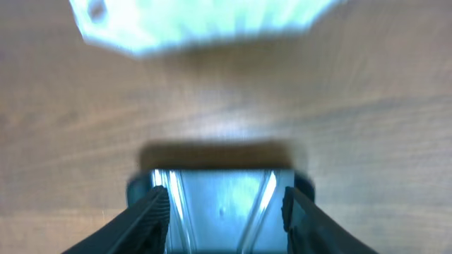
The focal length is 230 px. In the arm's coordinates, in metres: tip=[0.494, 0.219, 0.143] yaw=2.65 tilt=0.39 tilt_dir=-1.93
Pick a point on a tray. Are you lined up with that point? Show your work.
Tray: pixel (220, 169)
Spot straight below the gripper: (234, 141)
Offset right in the picture ≈ -0.014 m
Offset up in the picture ≈ -0.033 m
Picture right, in the arm's axes = (cos(yaw), sin(yaw)) = (cos(2.65), sin(2.65)) = (-0.882, 0.472)
Picture up, in the arm's axes = (-sin(yaw), cos(yaw)) = (-0.472, -0.882)
Move = offset right * picture right + offset up * picture up = -0.014 * (-0.882, 0.472) + (-0.033) * (-0.472, -0.882) = (0.028, 0.022) m
Goal = tip + move = (0.494, 0.219) + (0.028, 0.022) = (0.522, 0.241) m
Distance to move = sqrt(0.028^2 + 0.022^2) = 0.036 m
Lined up (within 0.02 m)? 0.036 >= 0.02, so no
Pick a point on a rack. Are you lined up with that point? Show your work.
Rack: pixel (198, 22)
Spot straight below the gripper: (234, 141)
Offset right in the picture ≈ -0.034 m
Offset up in the picture ≈ 0.113 m
Picture right, in the arm's axes = (cos(yaw), sin(yaw)) = (cos(2.65), sin(2.65)) = (-0.882, 0.472)
Picture up, in the arm's axes = (-sin(yaw), cos(yaw)) = (-0.472, -0.882)
Move = offset right * picture right + offset up * picture up = -0.034 * (-0.882, 0.472) + 0.113 * (-0.472, -0.882) = (-0.023, -0.116) m
Goal = tip + move = (0.494, 0.219) + (-0.023, -0.116) = (0.471, 0.103) m
Distance to move = sqrt((-0.023)^2 + (-0.116)^2) = 0.118 m
Lined up (within 0.02 m)? 0.118 >= 0.02, so no
